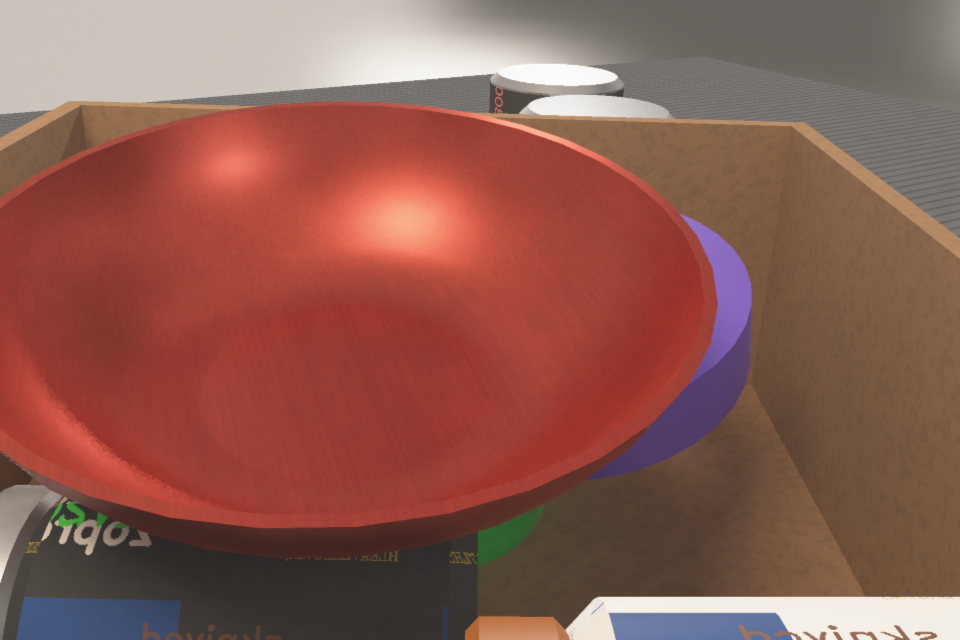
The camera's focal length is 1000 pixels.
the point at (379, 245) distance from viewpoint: 29.8cm
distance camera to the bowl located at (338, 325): 27.6cm
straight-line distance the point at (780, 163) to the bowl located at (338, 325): 22.0cm
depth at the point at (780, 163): 40.9cm
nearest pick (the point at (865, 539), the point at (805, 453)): the point at (865, 539)
